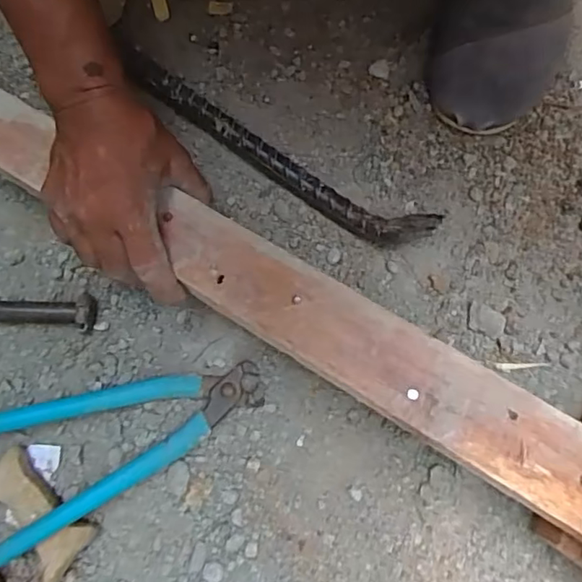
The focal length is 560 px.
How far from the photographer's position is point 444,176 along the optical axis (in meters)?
0.482

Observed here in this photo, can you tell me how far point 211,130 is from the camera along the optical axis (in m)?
0.479

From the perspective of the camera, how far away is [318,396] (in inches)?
17.44

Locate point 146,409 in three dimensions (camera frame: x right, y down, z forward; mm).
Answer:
(-113, 89, 442)

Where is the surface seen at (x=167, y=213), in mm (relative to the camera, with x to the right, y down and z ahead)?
(-91, -59, 402)

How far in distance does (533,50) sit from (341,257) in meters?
0.241

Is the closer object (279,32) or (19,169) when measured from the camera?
(19,169)

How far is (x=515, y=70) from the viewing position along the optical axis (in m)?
0.463

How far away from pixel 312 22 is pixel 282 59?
0.056 meters

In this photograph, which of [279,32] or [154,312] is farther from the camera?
[279,32]

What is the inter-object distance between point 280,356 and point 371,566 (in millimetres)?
158

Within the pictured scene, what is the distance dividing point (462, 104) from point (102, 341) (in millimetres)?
357

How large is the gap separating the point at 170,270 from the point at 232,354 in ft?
0.335

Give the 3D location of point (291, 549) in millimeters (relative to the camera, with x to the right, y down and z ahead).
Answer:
(-1, 183, 427)

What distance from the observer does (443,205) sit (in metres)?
0.479

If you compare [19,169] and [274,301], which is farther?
[19,169]

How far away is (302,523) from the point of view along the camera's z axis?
0.428 metres

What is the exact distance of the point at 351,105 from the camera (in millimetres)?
495

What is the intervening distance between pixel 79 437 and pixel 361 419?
220 millimetres

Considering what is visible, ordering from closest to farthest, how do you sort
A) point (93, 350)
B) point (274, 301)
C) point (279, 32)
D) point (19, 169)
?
point (274, 301), point (19, 169), point (93, 350), point (279, 32)

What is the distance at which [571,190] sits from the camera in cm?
47.5

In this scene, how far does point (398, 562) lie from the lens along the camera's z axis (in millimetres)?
417

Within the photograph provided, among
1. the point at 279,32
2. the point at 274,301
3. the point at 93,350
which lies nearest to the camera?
the point at 274,301
